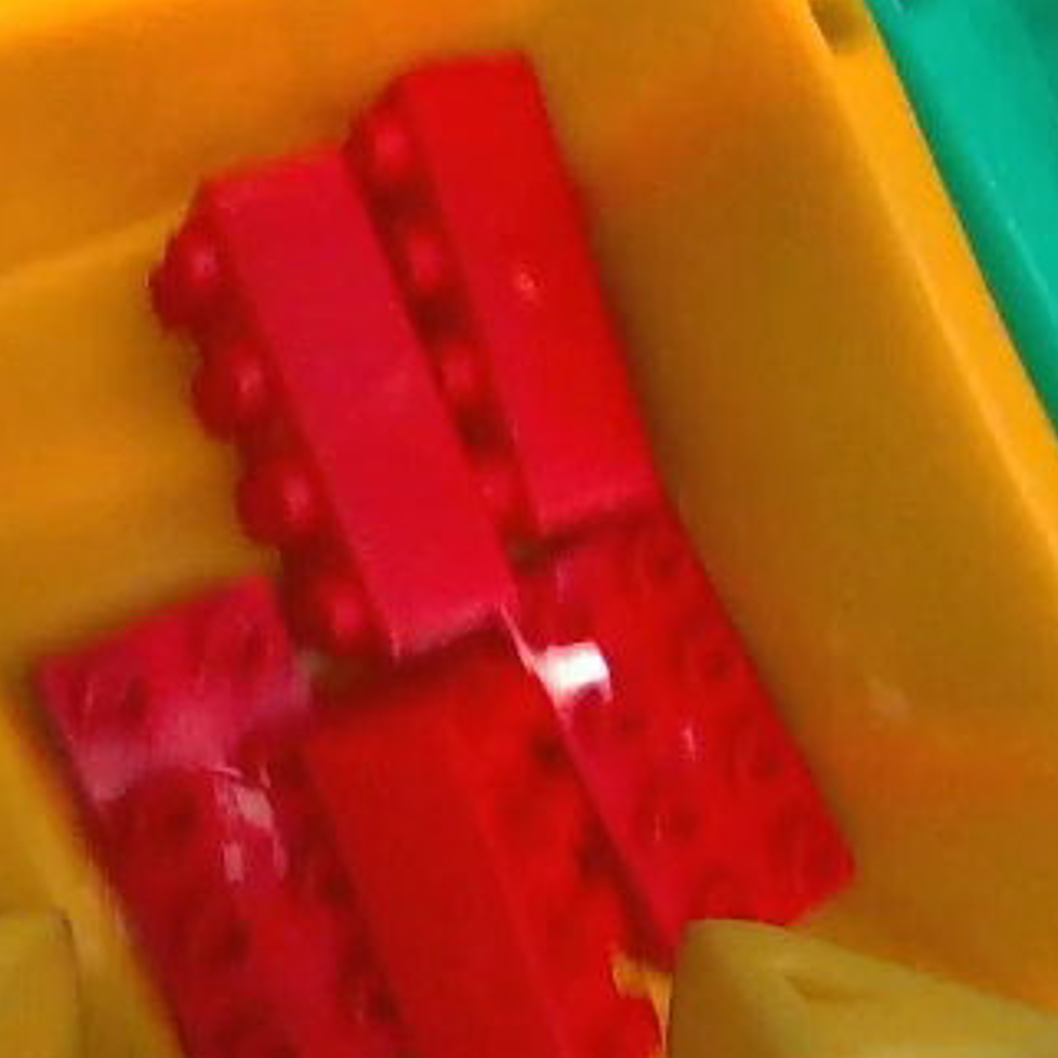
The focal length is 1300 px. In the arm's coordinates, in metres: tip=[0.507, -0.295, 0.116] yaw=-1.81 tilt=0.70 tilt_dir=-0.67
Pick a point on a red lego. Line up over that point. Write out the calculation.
Red lego: at (459, 159)
Going straight down, the gripper lands at: (185, 879)
Error right in the picture ≈ 0.030 m
Error up in the picture ≈ 0.091 m
Picture right, in the arm's axes = (cos(yaw), sin(yaw)) = (cos(-1.81), sin(-1.81)) = (-0.237, -0.972)
Picture up, in the arm's axes = (-sin(yaw), cos(yaw)) = (0.972, -0.237)
Move = error right * picture right + error up * picture up = 0.030 * (-0.237, -0.972) + 0.091 * (0.972, -0.237) = (0.081, -0.051) m
Target = tip + move = (0.507, -0.295) + (0.081, -0.051) = (0.588, -0.346) m
Length of the move = sqrt(0.081^2 + (-0.051)^2) = 0.096 m
Lined up to begin with (within 0.02 m)? 0.096 >= 0.02, so no
